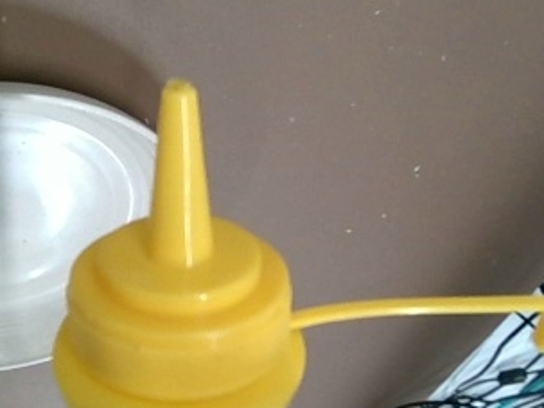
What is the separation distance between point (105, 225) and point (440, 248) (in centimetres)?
26.6

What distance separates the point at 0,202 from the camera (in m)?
0.31

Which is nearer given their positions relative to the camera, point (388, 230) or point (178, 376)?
point (178, 376)

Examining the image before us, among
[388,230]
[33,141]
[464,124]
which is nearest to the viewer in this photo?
[33,141]

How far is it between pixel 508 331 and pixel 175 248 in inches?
26.38

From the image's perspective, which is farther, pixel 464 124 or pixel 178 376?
pixel 464 124

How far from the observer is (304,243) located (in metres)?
0.44

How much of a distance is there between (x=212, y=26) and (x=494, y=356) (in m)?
0.60

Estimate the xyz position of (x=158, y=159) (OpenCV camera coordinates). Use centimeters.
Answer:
(-1.9, -0.7, 11.4)

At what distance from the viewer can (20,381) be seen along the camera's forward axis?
0.44m

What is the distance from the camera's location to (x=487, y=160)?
1.464ft

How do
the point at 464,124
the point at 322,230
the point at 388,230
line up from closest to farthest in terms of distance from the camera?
the point at 464,124, the point at 322,230, the point at 388,230

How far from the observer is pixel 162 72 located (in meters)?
0.30

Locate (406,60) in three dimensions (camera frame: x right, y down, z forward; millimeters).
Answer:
(65, -69, 351)

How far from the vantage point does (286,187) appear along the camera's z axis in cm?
39.2

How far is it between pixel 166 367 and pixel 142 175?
21.9 centimetres

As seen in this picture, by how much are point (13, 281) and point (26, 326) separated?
0.04 meters

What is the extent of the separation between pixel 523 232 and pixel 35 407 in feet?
1.27

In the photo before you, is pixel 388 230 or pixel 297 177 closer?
pixel 297 177

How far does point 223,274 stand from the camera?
120mm

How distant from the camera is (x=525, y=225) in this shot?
53.6 cm

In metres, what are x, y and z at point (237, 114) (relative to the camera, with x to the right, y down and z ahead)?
(-0.017, -0.042, 0.335)

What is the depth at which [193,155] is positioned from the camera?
0.11 m
